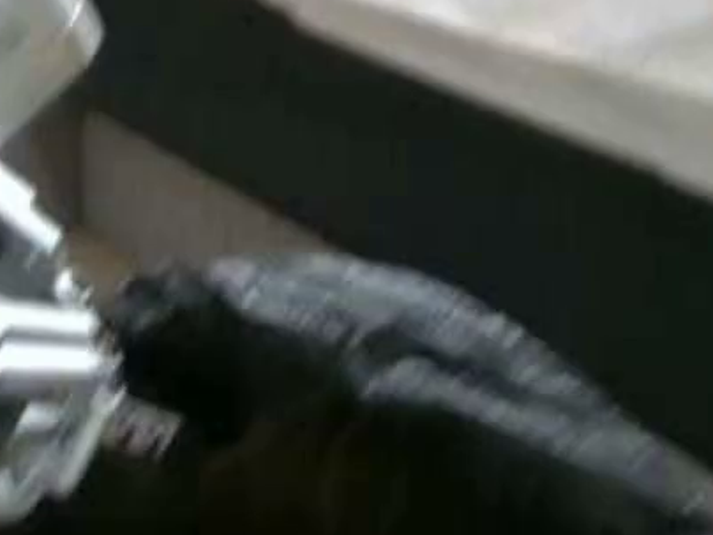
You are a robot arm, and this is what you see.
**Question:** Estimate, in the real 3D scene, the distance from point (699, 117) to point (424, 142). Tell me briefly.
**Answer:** About 156 mm.

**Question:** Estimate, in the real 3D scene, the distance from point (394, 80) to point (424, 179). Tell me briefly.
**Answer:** About 46 mm.

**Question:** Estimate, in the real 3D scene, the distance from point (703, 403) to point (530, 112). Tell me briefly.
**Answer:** About 141 mm.

